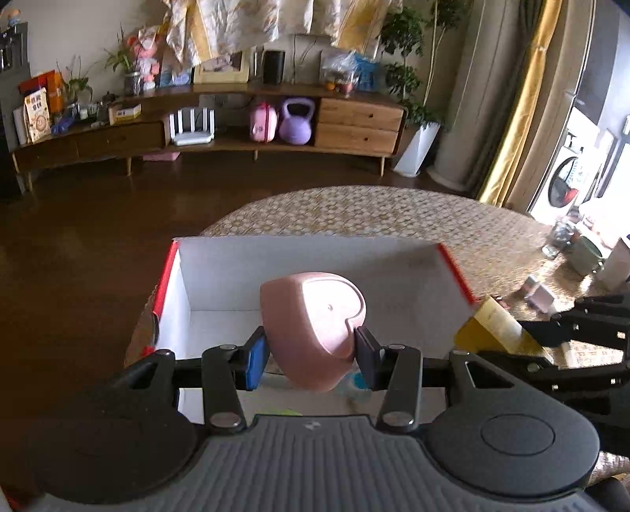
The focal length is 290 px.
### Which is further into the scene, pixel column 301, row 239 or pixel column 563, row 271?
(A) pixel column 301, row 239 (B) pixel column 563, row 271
B

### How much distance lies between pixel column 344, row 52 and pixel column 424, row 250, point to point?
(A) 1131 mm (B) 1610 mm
B

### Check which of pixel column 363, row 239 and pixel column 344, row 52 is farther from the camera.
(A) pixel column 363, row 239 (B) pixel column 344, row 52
B

